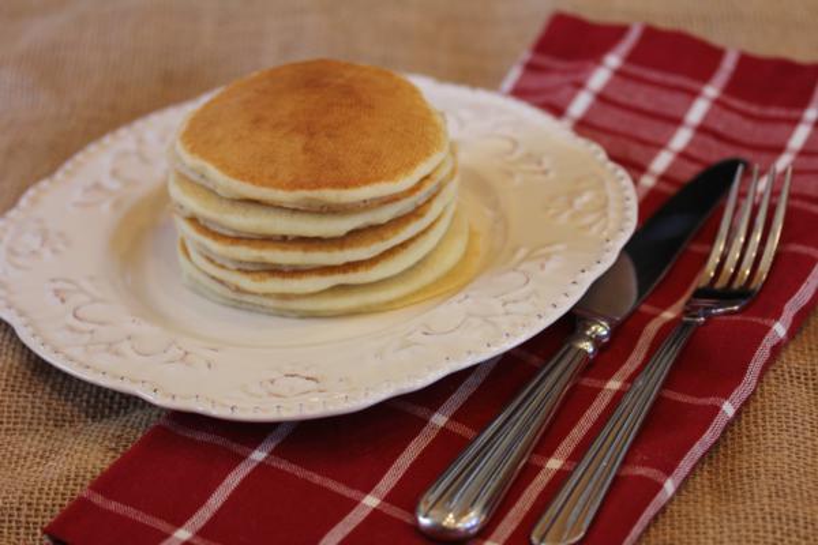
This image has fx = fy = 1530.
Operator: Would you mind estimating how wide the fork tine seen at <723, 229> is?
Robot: About 3 mm
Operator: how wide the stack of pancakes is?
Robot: About 90 mm
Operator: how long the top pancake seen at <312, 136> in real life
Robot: About 85 mm
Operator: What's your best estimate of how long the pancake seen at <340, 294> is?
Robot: About 86 mm
